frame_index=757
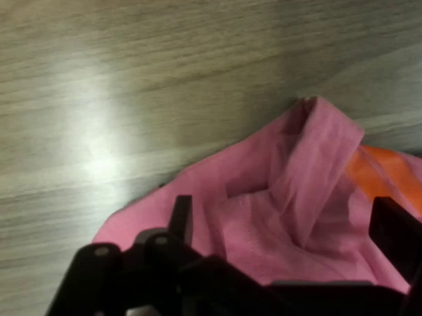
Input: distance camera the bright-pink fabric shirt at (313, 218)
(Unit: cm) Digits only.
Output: 15.7
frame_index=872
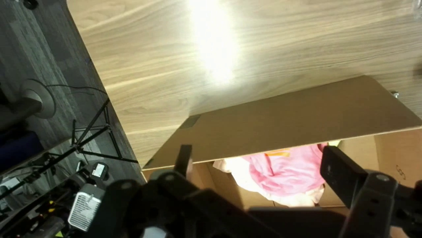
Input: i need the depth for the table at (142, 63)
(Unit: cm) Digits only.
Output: 68.3
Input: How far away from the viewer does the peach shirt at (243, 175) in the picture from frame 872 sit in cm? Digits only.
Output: 67.4
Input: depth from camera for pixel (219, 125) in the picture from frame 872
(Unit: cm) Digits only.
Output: 55.8
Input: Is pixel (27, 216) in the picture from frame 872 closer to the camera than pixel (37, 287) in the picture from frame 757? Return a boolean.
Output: false
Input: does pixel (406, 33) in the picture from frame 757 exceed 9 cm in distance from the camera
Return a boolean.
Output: true
